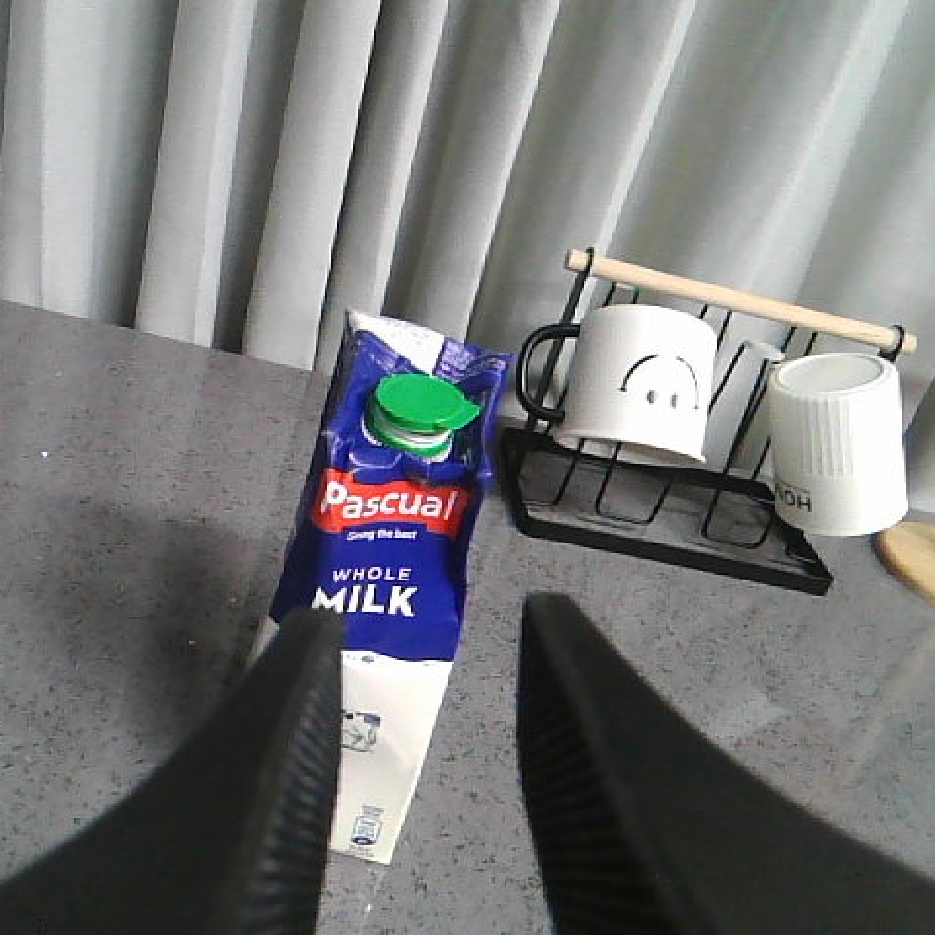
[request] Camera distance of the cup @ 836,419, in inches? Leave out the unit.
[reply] 23.3
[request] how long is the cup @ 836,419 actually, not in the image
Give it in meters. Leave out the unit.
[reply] 0.118
